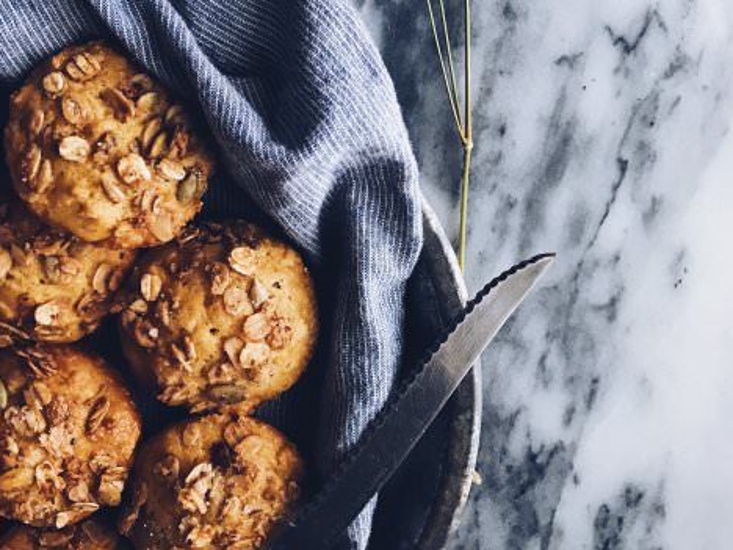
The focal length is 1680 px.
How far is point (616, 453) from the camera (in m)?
0.659
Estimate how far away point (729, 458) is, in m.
0.662
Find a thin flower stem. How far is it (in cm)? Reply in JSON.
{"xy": [465, 94], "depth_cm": 64.4}
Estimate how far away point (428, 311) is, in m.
0.602
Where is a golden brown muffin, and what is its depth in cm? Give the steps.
Pixel: (105, 149)
Endpoints: (27, 80), (187, 221)
Apparent size = sqrt((187 - 27)**2 + (221 - 80)**2) = 213 px
True size ~ 7.0 cm
Depth = focal length * true size / apparent size = 1680 * 7.0 / 213 = 55.2 cm
